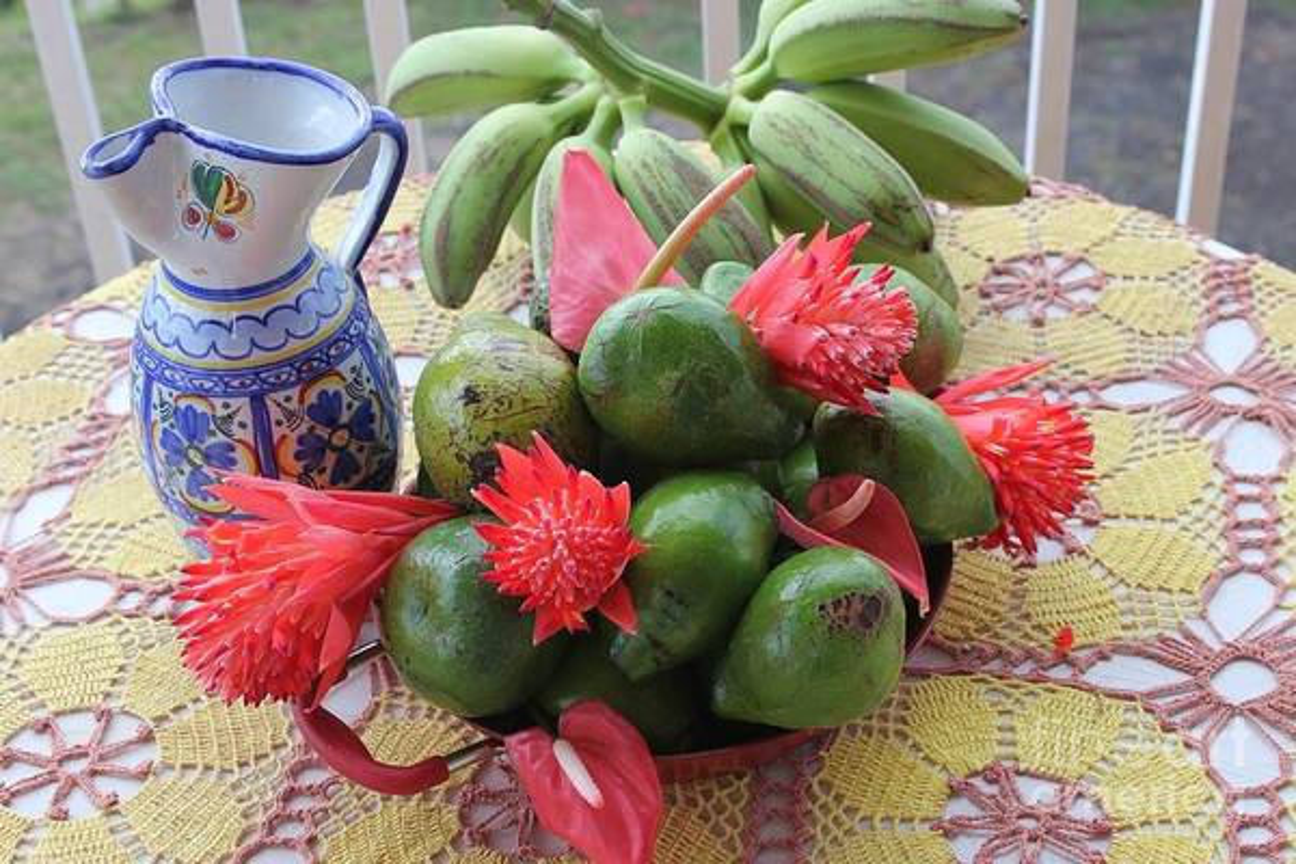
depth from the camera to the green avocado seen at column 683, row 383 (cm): 112
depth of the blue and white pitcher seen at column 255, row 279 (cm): 121
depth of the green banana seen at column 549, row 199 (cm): 143
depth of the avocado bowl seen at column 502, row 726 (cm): 114
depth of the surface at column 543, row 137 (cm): 152
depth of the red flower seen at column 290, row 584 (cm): 110
